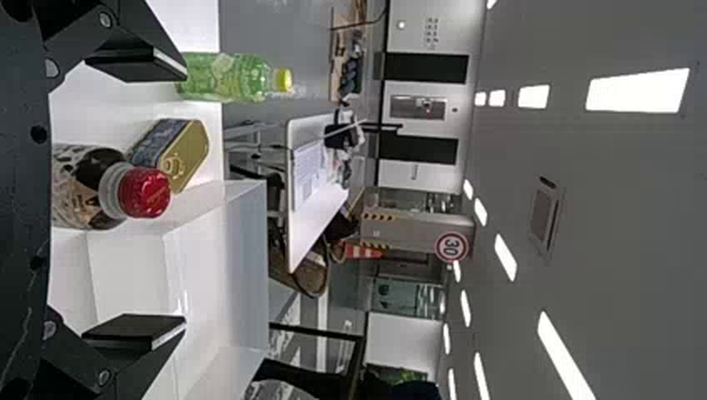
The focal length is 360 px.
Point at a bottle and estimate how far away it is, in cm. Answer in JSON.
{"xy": [107, 192], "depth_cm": 25.6}
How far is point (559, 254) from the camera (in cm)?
374.5
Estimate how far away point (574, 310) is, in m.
3.34
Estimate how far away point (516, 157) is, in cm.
551.0
